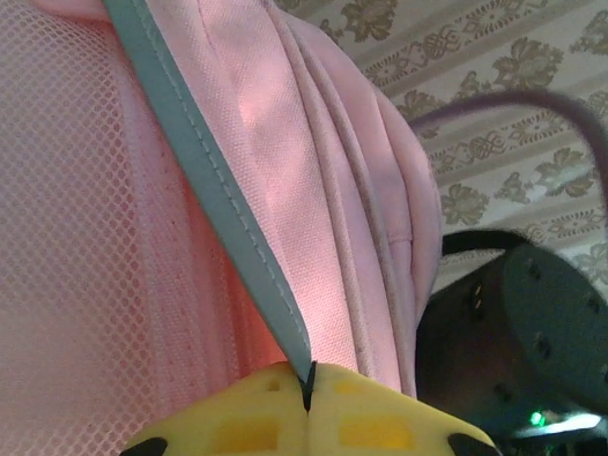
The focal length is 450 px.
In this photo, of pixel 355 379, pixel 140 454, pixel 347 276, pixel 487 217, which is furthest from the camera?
pixel 487 217

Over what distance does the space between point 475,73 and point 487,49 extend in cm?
2.9

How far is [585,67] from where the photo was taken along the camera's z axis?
19.12 inches

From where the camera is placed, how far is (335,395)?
0.251 ft

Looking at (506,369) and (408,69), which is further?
(408,69)

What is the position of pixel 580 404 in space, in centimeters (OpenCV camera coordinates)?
(8.0, 5.1, 13.0)

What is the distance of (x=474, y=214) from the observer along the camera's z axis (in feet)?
2.053

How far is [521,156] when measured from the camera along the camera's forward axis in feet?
1.839

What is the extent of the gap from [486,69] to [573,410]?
0.481 m

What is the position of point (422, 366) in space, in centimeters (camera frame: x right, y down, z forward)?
(4.1, 4.8, 15.7)

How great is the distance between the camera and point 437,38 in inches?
20.82

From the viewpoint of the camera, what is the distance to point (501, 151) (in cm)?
56.8

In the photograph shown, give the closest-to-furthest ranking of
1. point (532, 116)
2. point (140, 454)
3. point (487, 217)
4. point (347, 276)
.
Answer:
1. point (140, 454)
2. point (347, 276)
3. point (532, 116)
4. point (487, 217)

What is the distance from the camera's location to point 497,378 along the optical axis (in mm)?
135

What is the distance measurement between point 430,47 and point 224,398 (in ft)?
1.799

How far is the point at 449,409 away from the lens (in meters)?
0.151

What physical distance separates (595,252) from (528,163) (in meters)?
0.152

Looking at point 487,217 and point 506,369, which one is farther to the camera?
point 487,217

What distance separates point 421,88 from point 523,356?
0.494m

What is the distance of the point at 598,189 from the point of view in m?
0.547

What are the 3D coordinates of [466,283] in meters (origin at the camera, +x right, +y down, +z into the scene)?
(0.056, 0.019, 0.156)

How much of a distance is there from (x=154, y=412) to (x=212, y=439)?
0.116 feet

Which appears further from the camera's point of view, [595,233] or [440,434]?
[595,233]
